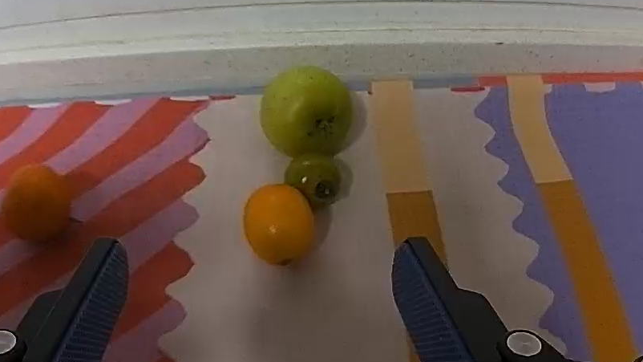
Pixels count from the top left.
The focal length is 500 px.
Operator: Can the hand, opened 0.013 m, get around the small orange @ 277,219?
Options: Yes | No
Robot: No
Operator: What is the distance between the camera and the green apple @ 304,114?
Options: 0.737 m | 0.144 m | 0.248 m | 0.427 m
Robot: 0.248 m
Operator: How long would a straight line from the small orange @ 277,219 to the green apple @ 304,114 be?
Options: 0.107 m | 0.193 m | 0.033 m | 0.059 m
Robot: 0.059 m
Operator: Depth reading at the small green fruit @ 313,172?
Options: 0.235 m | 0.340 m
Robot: 0.235 m
